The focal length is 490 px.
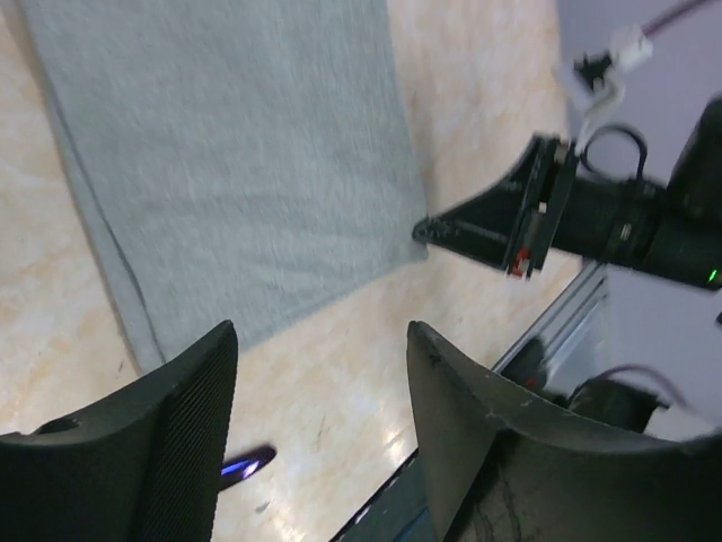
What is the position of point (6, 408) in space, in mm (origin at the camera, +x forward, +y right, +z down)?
(226, -176, 68)

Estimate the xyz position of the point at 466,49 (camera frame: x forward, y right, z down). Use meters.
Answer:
(0.463, 0.098, -0.207)

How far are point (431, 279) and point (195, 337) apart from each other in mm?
237

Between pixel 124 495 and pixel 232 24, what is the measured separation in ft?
0.958

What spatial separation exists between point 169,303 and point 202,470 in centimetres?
19.5

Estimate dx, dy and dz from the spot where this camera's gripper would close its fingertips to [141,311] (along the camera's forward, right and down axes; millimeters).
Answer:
(121, -114, 4)

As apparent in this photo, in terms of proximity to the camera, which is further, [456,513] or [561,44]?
[561,44]

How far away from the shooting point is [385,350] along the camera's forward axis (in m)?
0.425

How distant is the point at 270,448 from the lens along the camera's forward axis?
34.2cm

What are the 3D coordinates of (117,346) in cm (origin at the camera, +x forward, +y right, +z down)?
(26.2, -13.6, 4.2)

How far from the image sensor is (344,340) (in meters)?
0.389

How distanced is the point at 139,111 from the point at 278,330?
0.166 meters

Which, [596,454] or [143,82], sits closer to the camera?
[596,454]

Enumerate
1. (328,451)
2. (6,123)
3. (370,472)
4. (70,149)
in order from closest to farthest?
(6,123) → (70,149) → (328,451) → (370,472)

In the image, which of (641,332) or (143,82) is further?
(641,332)

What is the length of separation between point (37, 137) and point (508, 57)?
45.2 centimetres

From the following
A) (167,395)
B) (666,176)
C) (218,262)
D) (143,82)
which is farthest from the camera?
(666,176)

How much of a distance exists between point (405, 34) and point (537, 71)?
9.00 inches

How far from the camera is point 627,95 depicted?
618 mm

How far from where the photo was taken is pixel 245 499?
13.22 inches

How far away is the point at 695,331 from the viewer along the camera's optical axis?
2.365ft

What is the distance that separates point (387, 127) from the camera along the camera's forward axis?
0.395 meters

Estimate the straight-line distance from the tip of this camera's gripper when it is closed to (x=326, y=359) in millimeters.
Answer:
235

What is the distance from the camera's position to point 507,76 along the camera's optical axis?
1.695 feet

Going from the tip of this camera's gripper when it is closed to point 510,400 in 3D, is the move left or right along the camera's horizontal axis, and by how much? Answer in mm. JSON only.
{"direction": "right", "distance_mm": 38}

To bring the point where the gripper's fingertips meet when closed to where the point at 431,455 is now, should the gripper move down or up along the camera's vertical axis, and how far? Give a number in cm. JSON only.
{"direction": "down", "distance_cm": 2.5}

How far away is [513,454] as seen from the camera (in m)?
0.070
